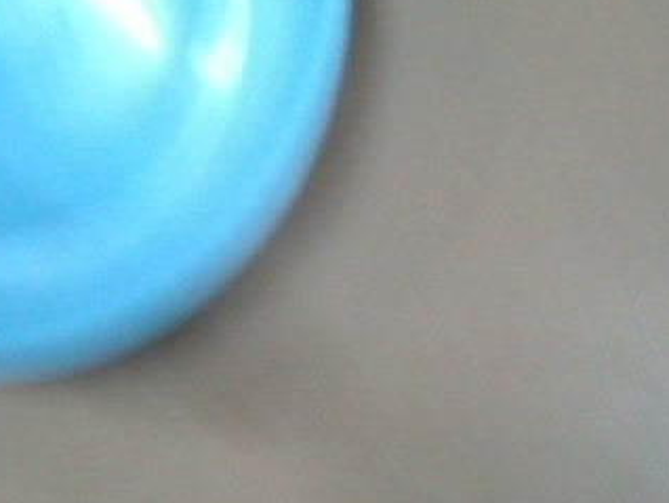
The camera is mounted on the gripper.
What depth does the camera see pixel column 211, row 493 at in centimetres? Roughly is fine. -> 23
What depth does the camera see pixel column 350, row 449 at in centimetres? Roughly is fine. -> 23
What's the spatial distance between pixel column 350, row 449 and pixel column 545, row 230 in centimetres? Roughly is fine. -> 8
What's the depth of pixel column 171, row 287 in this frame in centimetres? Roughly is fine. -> 21
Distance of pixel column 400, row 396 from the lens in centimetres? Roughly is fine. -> 23
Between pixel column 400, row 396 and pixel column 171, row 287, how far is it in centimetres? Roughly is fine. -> 7
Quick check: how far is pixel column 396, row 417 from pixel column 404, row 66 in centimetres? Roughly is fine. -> 10
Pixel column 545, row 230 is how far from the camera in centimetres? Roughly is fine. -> 23
